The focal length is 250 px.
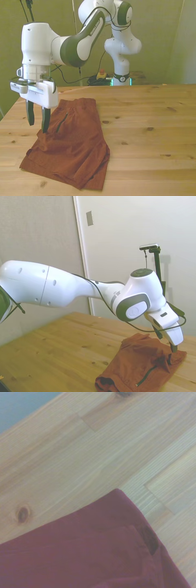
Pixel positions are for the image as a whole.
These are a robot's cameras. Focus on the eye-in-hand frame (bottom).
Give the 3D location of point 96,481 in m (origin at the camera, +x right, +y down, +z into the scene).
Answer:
(-0.002, -0.010, 0.292)

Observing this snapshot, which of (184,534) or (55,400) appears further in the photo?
(55,400)

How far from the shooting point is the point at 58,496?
0.291m

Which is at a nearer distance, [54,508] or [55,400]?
[54,508]

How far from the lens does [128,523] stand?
262mm

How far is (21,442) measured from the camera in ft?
1.092

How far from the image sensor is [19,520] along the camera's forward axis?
0.938ft

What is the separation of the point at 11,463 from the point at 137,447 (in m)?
0.157

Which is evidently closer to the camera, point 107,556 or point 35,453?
point 107,556

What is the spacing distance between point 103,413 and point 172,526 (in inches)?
6.77

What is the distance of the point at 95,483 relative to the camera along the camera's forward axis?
0.291m

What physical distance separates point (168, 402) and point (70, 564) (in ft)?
0.755

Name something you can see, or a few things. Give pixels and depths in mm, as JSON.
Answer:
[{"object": "shorts", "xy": [90, 552], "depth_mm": 257}]

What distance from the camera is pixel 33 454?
32.1 centimetres

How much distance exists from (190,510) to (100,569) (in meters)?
0.110

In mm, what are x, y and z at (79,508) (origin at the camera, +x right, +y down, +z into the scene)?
(-21, 21, 281)

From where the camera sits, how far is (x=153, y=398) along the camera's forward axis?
0.326m

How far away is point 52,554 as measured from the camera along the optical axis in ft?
0.860
